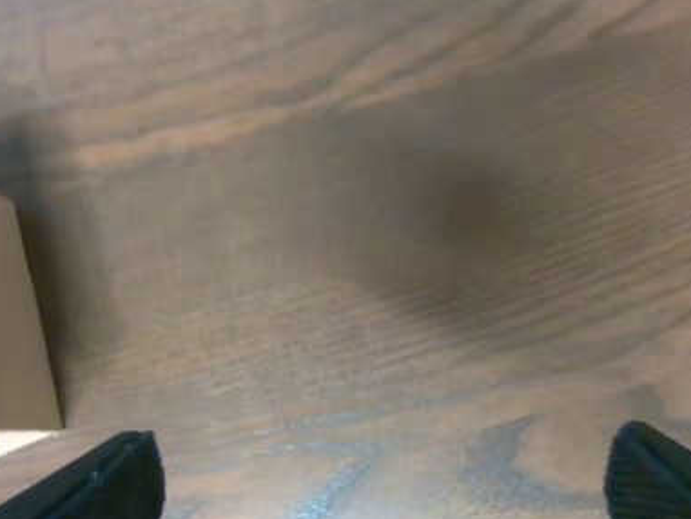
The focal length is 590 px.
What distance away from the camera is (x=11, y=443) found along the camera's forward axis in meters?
0.283

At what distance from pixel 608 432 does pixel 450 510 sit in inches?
3.13

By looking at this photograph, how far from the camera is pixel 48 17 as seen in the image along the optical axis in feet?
1.244

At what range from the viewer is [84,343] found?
12.24 inches

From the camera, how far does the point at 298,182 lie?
319mm

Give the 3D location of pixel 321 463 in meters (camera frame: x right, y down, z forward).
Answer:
(-0.011, 0.095, 0.275)

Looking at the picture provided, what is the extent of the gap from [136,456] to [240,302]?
215 mm

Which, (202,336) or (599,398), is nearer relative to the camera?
(599,398)

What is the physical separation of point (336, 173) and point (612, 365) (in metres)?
0.168

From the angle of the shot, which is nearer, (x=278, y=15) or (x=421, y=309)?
(x=421, y=309)

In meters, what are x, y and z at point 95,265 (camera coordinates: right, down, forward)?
(-0.134, 0.003, 0.323)

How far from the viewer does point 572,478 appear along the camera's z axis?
25.6 cm

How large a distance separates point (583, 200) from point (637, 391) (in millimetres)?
96

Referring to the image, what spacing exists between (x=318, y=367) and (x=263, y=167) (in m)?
0.113

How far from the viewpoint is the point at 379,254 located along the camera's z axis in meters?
0.300

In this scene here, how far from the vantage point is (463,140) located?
0.311 metres

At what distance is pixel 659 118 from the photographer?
29.8 centimetres

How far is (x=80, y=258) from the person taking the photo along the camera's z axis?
0.326 metres

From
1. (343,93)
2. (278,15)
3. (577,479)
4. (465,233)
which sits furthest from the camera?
(278,15)

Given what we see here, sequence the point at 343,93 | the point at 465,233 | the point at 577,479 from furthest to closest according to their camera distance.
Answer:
1. the point at 343,93
2. the point at 465,233
3. the point at 577,479

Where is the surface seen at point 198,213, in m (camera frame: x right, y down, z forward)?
(-0.079, -0.025, 0.323)

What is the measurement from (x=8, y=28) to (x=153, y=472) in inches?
15.07
